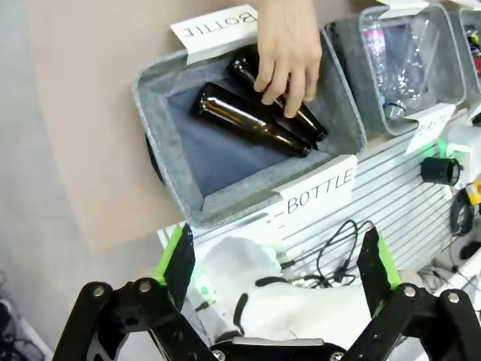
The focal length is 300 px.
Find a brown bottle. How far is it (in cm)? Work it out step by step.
Location: (236, 114)
Opposite edges: (199, 96), (310, 148)
Size in the image = sqrt((310 - 199)^2 + (148 - 96)^2) = 123 px
True size: about 20.3 cm
Distance = focal length * true size / size in the image = 300 * 20.3 / 123 = 49.5 cm
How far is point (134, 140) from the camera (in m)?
0.441
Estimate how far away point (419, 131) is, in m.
0.555
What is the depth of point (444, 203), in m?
0.903
